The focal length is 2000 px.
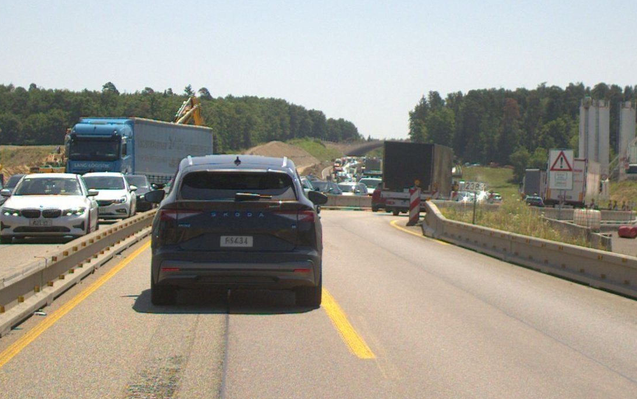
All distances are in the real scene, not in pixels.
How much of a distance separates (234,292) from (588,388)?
21.9 ft

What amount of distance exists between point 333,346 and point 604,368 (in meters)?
2.37

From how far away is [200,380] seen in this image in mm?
14004

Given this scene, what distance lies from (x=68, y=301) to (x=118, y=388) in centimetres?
853

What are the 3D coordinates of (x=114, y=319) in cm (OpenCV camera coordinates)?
(-197, 115, 1930)

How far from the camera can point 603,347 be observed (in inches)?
693

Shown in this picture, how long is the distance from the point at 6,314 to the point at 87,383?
3.61m

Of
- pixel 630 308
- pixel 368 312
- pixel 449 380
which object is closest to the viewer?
pixel 449 380

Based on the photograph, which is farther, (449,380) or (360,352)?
(360,352)

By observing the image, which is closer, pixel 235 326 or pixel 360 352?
pixel 360 352

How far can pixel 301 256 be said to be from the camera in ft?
65.5

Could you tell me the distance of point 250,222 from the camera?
19.9m

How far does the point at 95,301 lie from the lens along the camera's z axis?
22.0 metres

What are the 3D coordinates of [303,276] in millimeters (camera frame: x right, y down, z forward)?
(-157, 766, 19920)

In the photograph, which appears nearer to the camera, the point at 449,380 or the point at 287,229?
the point at 449,380

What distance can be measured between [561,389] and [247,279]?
6.24 m

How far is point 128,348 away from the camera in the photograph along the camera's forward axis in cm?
1647

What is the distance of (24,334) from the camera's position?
1767cm

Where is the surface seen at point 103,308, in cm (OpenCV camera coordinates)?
(-226, 113, 2095)

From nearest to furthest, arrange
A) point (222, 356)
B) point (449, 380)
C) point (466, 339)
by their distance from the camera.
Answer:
point (449, 380) → point (222, 356) → point (466, 339)

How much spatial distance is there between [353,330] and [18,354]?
3885mm

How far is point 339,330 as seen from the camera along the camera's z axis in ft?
60.6

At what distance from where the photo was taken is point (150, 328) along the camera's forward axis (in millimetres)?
18281
